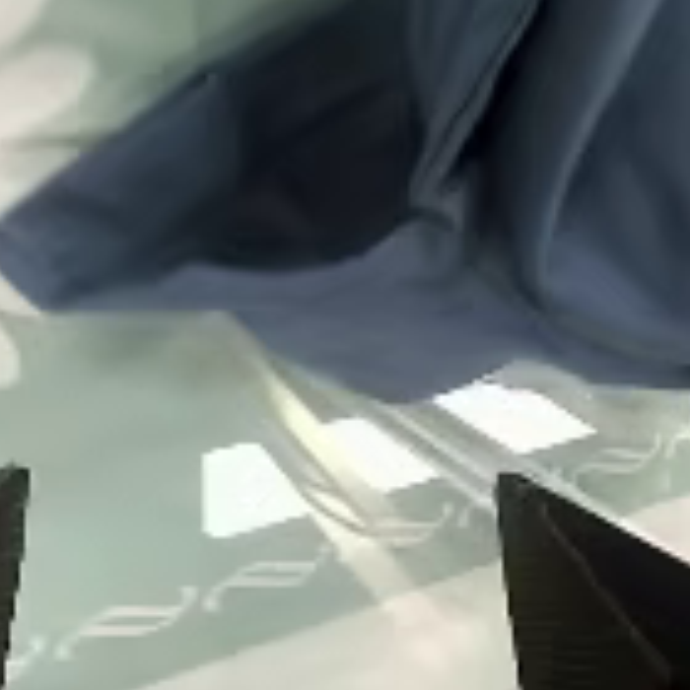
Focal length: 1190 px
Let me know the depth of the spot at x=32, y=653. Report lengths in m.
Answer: roughly 0.258 m
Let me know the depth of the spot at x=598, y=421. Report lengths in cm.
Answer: roughly 32.8 cm
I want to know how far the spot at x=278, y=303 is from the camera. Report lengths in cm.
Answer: roughly 25.9 cm
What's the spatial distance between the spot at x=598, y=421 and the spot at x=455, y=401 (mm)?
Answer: roughly 51 mm
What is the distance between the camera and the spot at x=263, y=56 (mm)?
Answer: roughly 243 mm
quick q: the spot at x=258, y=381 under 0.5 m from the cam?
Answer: yep
